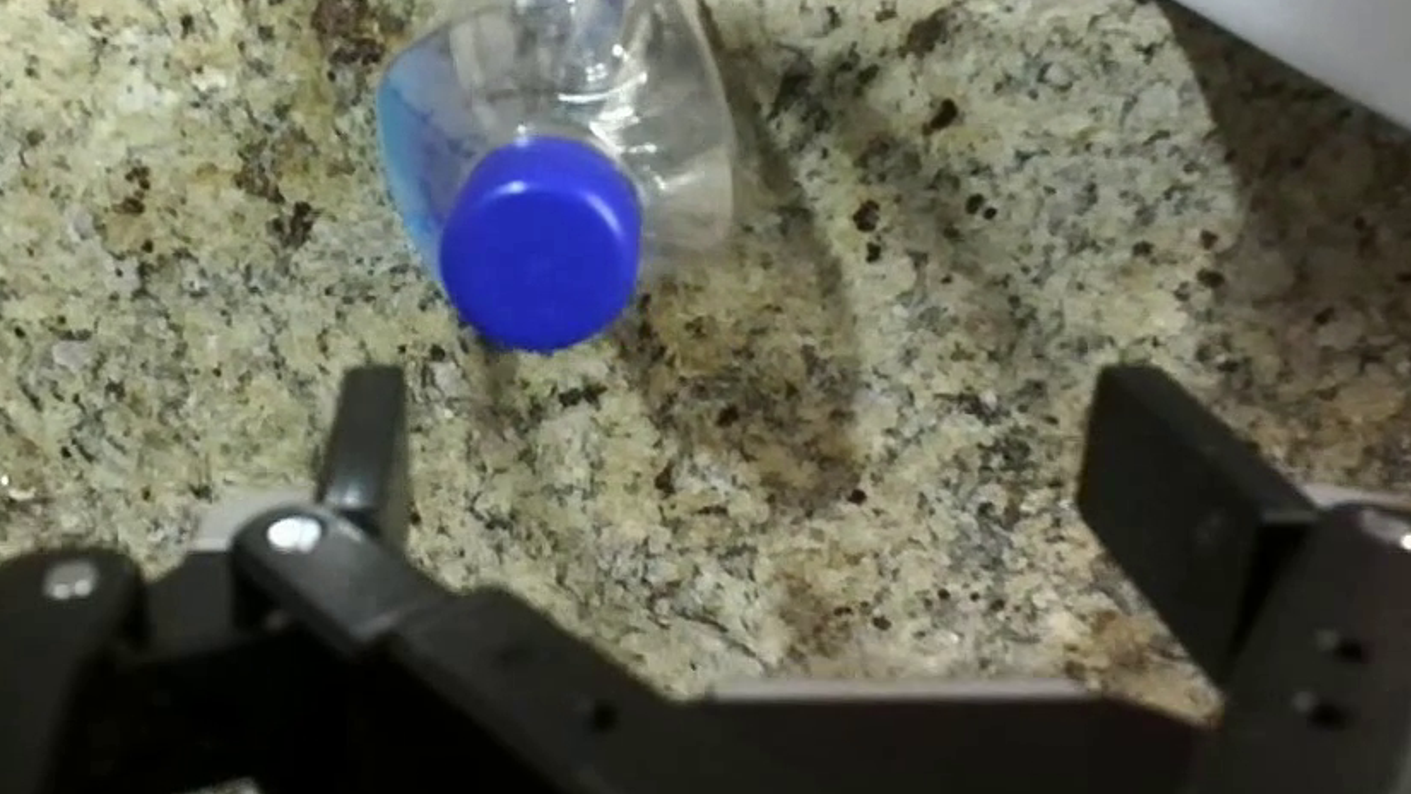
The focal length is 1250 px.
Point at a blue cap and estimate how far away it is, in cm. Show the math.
Position in the image: (539, 248)
Endpoints: (526, 350), (555, 140)
Apparent span = sqrt((555 - 526)**2 + (350 - 140)**2) = 212 px
Physical span ~ 3.2 cm
Depth = focal length * physical span / apparent span = 1250 * 3.2 / 212 = 18.9 cm
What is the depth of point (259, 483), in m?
0.426
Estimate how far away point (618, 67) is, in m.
0.216
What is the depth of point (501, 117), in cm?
20.5
